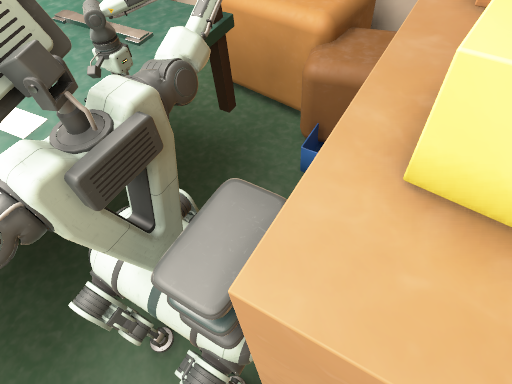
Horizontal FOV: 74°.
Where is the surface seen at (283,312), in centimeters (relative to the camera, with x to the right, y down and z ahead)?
(1.5, 6.8, 19.1)

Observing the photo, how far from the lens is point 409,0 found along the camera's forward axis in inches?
75.43

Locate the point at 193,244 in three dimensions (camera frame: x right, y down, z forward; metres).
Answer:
(-0.103, 0.087, 0.561)

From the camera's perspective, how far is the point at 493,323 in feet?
0.588

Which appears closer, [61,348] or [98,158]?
[98,158]

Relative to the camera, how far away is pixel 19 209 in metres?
0.483

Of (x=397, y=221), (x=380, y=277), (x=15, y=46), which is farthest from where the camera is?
(x=15, y=46)

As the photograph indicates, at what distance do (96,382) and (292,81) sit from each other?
1.698 metres

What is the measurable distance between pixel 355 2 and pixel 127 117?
1569 mm

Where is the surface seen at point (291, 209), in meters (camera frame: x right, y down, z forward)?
(0.024, 0.012, 0.233)

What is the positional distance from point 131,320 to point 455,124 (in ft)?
3.271

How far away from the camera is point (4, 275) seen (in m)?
1.574

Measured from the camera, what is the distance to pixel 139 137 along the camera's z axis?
0.563 meters

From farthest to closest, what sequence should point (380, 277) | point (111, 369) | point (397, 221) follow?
1. point (111, 369)
2. point (397, 221)
3. point (380, 277)

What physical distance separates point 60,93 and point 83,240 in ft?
0.794

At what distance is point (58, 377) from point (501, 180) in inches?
62.29

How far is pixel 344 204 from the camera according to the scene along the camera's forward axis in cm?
23.2

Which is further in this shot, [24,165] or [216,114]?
[216,114]

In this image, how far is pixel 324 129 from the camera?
1.802 metres

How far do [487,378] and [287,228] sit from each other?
12.8 cm

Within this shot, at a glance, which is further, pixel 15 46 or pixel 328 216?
pixel 15 46

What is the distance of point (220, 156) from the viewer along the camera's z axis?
193.7 centimetres

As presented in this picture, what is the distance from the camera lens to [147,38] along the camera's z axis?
1.245m
